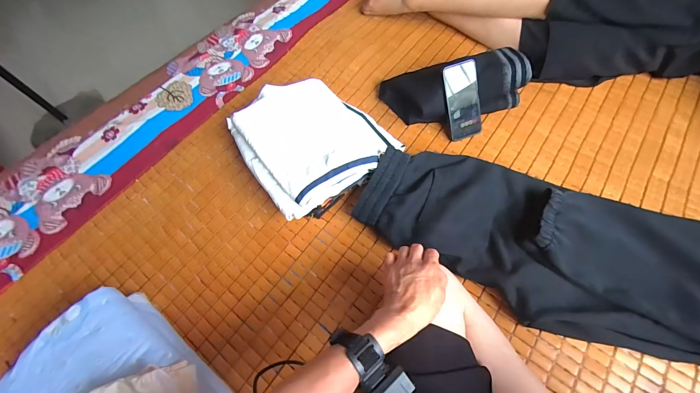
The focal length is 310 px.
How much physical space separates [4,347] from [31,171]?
1.316 ft

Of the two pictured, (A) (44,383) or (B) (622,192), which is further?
(B) (622,192)

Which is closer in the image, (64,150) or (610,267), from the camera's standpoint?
(610,267)

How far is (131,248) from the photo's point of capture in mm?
640

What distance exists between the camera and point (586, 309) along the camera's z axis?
514 mm

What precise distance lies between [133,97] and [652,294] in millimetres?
1221

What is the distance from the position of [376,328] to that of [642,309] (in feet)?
1.569

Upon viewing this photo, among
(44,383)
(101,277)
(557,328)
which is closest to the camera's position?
(44,383)

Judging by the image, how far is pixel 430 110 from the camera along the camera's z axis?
0.678 metres

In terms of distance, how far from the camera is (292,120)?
0.660 m

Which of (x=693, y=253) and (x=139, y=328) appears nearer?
(x=139, y=328)

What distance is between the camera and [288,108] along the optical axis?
26.52 inches

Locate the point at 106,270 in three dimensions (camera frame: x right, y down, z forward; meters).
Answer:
(-0.491, 0.149, 0.621)

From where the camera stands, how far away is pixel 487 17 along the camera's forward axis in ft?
2.628

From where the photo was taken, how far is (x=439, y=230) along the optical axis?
1.881 feet

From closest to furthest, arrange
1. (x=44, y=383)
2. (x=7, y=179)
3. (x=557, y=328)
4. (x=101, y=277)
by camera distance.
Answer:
1. (x=44, y=383)
2. (x=557, y=328)
3. (x=101, y=277)
4. (x=7, y=179)

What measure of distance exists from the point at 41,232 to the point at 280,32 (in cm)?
76.4

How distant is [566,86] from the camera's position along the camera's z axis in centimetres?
79.2

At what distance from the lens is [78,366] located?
0.422 meters

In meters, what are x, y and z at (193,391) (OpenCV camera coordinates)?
(-0.210, 0.261, 0.413)

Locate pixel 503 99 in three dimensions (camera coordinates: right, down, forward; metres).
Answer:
(0.350, -0.222, 0.704)

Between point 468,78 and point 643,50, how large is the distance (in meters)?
0.465

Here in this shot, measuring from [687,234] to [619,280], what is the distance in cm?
16.7
